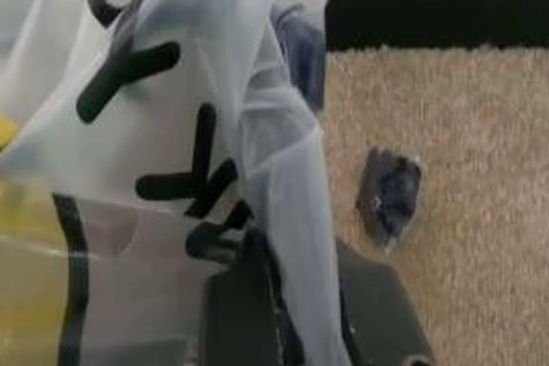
Any idea how wide the blue scrap seen at (385,196) is, in centimeters? Round it. Tell me briefly.
Around 4 cm across.

